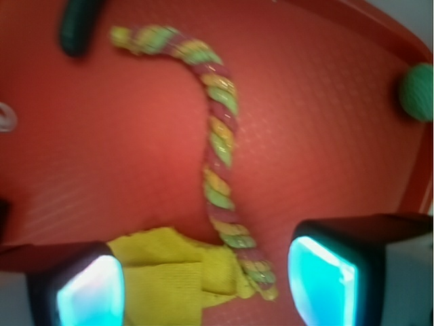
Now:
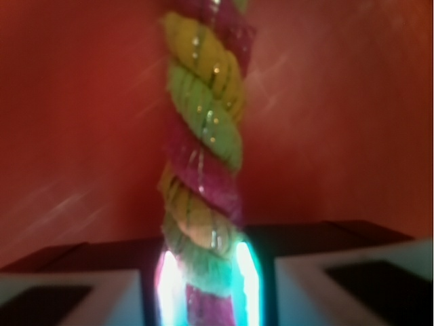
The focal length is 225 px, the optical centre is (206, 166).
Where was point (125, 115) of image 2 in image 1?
[186, 145]
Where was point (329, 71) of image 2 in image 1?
[288, 140]
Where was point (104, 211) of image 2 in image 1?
[164, 191]
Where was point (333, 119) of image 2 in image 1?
[288, 163]
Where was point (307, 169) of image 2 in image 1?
[272, 186]
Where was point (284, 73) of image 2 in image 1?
[266, 138]
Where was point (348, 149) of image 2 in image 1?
[294, 179]
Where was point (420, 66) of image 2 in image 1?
[341, 141]
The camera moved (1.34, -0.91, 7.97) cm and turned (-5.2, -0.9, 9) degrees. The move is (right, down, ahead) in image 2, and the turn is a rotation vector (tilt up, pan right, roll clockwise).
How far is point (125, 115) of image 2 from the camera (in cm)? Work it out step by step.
In image 1: (186, 145)
Lens distortion: small
Without the rotation = (186, 145) rotated by (5.2, 0.9, -9) degrees = (185, 127)
Parallax in x = 185 - 125 = 60 px
Pixels from centre = 185 - 206 = -21 px
Depth = (focal length * move right - pixels from centre * move ahead) / parallax = (225 * 1.34 - (-21) * 7.97) / 60 = (301.5 - (-167.37)) / 60 = 468.87 / 60 = 7.8 cm
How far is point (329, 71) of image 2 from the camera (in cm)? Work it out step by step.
In image 1: (288, 140)
Lens distortion: too large to triangulate
Depth ~ 7.5 cm
